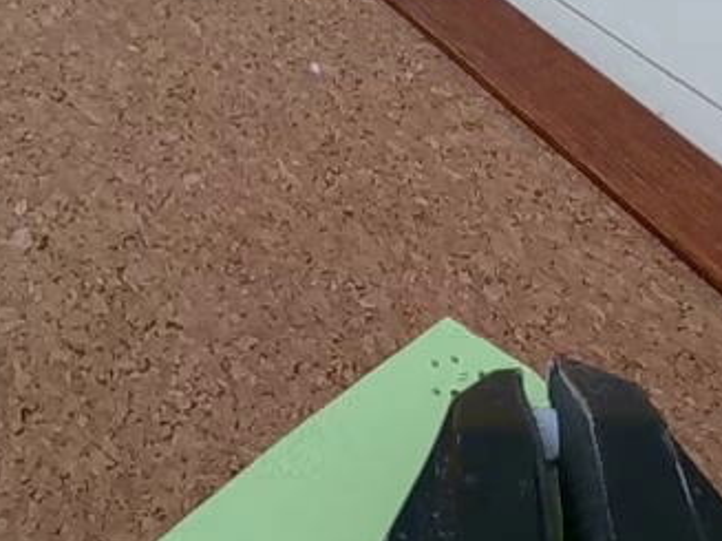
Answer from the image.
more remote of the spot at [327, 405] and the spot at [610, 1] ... the spot at [610, 1]
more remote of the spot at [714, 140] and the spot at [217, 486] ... the spot at [714, 140]
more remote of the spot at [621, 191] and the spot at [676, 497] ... the spot at [621, 191]
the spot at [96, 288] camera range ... 13.1 cm
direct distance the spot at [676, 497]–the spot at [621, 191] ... 7.5 cm
